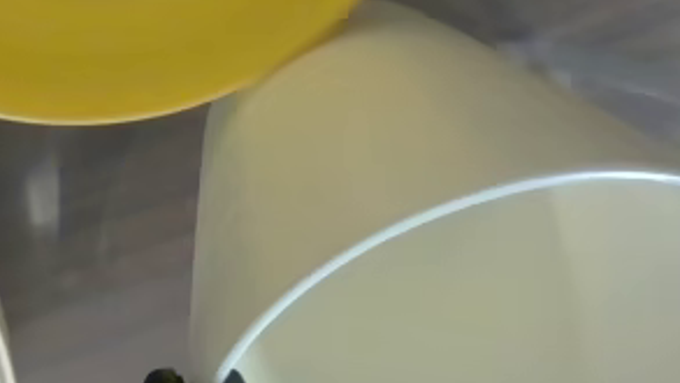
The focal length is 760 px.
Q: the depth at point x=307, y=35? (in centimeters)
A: 12.1 centimeters
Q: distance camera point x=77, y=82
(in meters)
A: 0.121 meters
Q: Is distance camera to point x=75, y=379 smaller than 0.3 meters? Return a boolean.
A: True
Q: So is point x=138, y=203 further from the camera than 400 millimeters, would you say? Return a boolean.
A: False
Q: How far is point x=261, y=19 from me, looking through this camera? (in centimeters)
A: 12.9 centimeters
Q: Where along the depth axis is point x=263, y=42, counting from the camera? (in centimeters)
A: 12.4 centimeters
